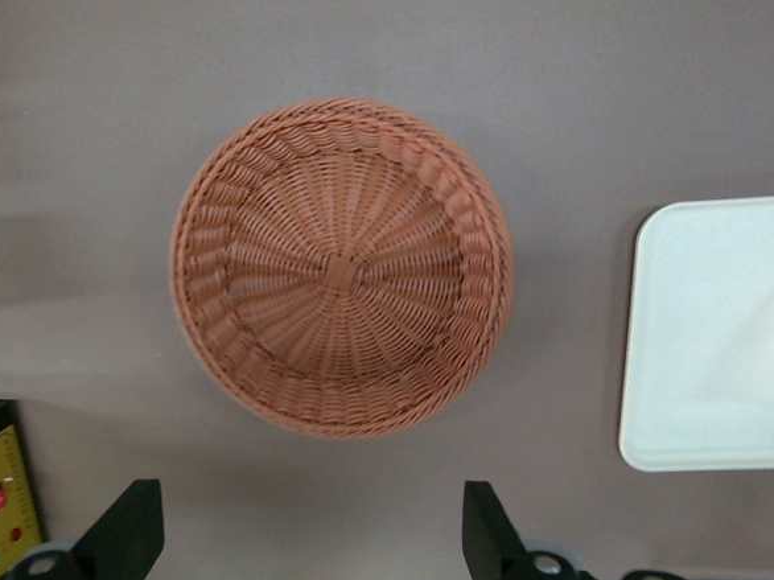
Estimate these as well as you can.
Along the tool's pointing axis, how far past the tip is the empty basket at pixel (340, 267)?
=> Approximately 12.8in.
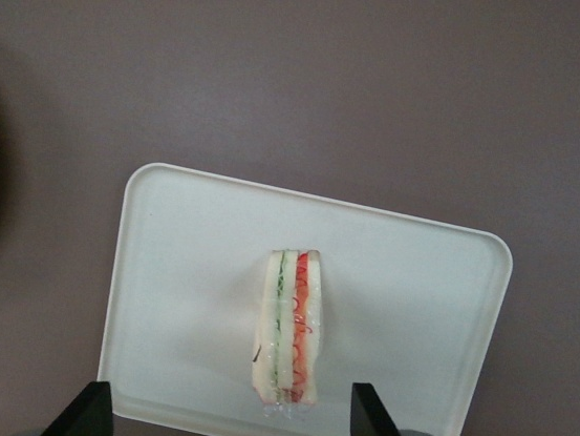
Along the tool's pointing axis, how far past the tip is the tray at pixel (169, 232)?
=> Approximately 9.9in.
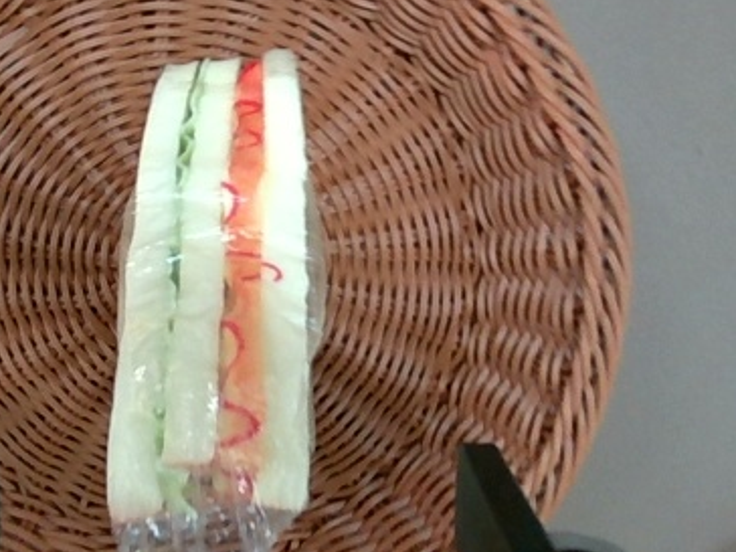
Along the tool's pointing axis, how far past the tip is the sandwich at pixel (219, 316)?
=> Approximately 1.6in.
